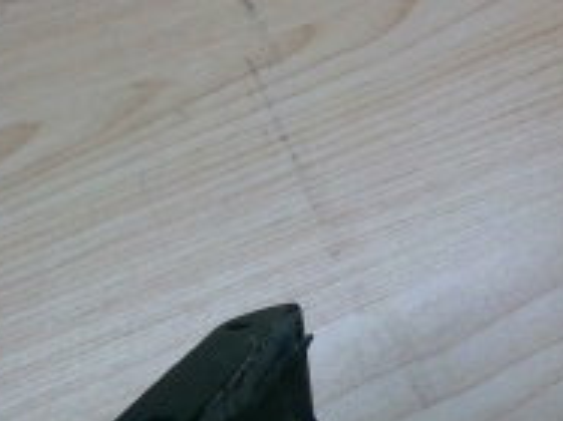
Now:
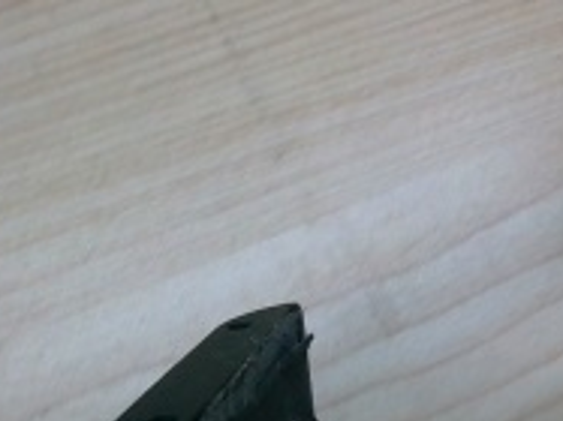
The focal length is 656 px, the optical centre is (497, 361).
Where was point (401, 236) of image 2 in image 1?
[437, 320]
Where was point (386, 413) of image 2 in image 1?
out of view
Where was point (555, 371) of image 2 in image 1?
out of view
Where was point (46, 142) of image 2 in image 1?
[149, 246]
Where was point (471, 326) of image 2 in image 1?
[495, 398]
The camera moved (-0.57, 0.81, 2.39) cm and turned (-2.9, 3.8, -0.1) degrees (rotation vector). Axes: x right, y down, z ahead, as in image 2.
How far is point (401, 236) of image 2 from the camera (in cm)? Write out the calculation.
Same point in image 1: (437, 320)
Lens distortion: small
Corrected for the turn = (437, 320) rotated by (2.9, -3.8, 0.1) degrees = (393, 286)
Disparity in y = 286 - 236 = 50 px
Pixels from centre = 286 - 361 = -75 px
Depth = (focal length * move down - pixels from centre * move ahead) / disparity = (656 * 0.81 - (-75) * 2.39) / 50 = (531.36 - (-179.25)) / 50 = 710.61 / 50 = 14.2 cm
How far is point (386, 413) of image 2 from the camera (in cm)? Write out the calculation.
Same point in image 1: out of view, so can't triangulate
Depth: about 12.8 cm
